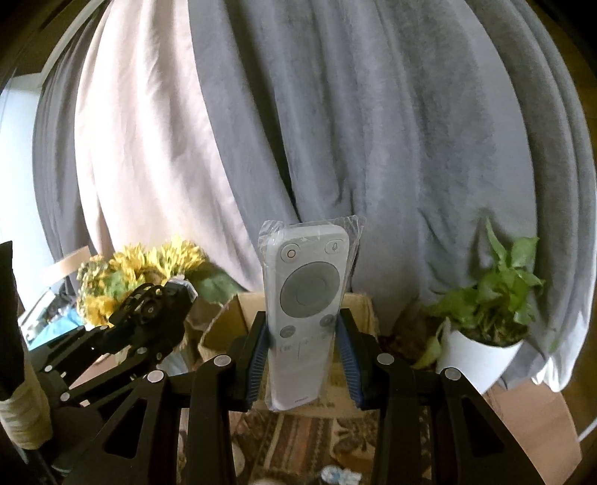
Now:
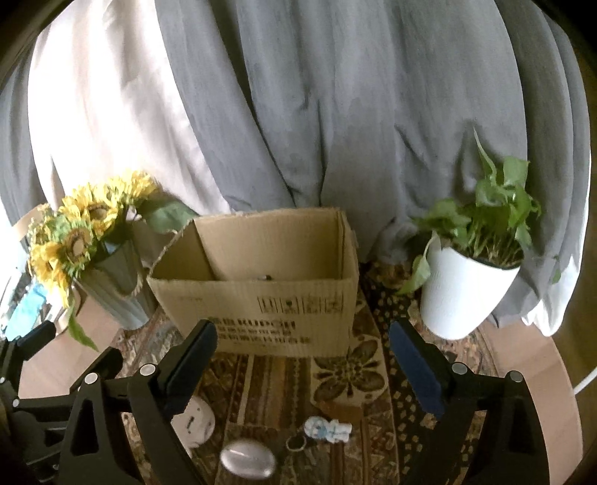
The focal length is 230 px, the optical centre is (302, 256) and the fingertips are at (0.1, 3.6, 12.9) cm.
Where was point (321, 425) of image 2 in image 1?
[336, 472]
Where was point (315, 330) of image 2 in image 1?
[339, 397]
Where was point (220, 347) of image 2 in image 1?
[255, 404]
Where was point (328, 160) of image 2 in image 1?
[358, 250]
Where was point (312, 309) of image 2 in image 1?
[338, 383]
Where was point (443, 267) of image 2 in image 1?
[453, 346]
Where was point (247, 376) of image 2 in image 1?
[277, 430]
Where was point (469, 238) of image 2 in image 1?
[477, 319]
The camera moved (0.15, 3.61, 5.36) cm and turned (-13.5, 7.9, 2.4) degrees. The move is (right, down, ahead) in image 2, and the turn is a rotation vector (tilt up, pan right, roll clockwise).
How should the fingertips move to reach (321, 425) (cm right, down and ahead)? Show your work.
In image 1: (336, 472)
Lens distortion: too large to triangulate
Depth ≈ 19.3 cm
Right of the camera ≈ 2.0 cm
Down from the camera ≈ 17.7 cm
Offset = (right, down, depth) − fingertips = (2.0, 17.7, 19.3) − (0.1, 3.6, 12.9) = (1.9, 14.1, 6.4) cm
Would closing now pinch that exact spot? no
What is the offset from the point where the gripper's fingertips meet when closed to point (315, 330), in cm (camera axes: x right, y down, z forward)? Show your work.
In image 1: (339, 397)
Lens distortion: too large to triangulate
Depth ≈ 24.1 cm
Right of the camera ≈ 1.4 cm
Down from the camera ≈ 8.1 cm
Offset = (right, down, depth) − fingertips = (1.4, 8.1, 24.1) − (0.1, 3.6, 12.9) = (1.3, 4.5, 11.2) cm
Would closing now pinch that exact spot? no
